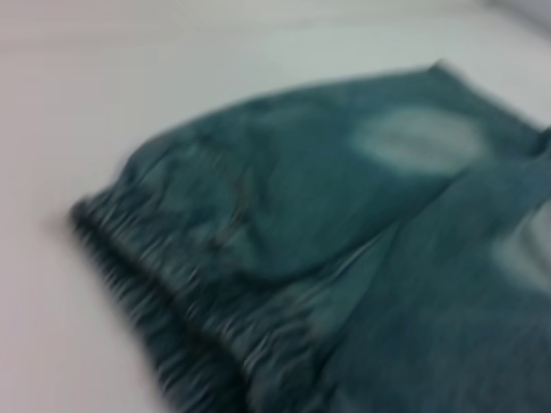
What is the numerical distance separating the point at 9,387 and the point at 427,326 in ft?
0.736

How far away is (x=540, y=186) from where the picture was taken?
1.442 ft

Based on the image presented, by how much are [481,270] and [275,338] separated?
16.5 cm

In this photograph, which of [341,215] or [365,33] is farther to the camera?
[365,33]

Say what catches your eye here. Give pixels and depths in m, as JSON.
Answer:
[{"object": "shorts", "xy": [344, 257], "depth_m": 0.351}]

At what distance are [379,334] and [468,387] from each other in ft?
0.179

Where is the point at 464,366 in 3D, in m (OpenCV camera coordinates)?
(0.107, 0.091, 0.313)

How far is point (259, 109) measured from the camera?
46.3 centimetres

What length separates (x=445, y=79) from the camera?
626mm

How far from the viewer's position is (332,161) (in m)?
0.431

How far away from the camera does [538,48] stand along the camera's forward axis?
845mm

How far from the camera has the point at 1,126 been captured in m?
0.360

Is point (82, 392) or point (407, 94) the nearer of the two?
point (82, 392)

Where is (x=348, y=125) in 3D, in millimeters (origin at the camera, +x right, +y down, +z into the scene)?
(64, -72, 483)

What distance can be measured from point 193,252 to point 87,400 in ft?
0.316

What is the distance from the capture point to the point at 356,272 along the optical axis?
342 mm

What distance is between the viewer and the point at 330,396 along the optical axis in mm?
274

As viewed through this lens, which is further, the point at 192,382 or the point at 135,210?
the point at 135,210
